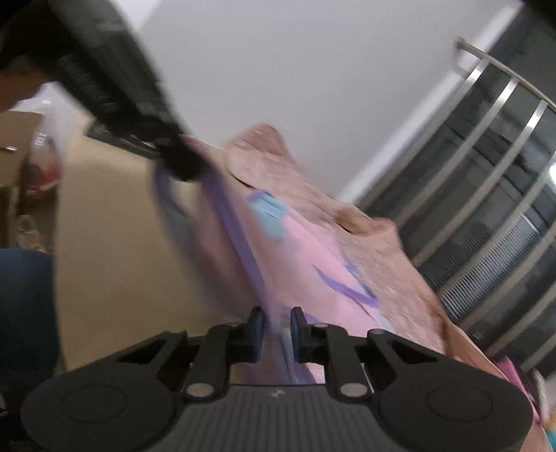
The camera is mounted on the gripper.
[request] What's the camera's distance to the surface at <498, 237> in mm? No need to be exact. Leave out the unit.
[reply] 553
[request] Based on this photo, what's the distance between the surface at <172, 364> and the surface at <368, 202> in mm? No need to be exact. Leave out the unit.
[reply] 858
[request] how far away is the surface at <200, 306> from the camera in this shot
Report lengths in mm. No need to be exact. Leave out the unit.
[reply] 200
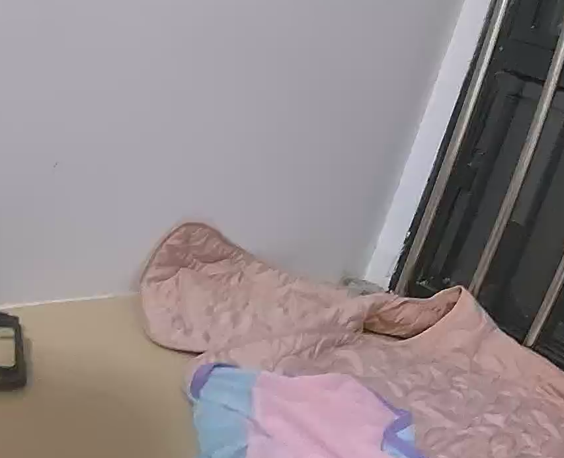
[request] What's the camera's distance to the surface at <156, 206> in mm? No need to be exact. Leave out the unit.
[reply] 604
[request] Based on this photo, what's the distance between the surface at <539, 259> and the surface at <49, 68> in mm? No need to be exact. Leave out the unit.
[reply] 779
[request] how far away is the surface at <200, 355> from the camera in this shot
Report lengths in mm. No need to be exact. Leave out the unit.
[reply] 485
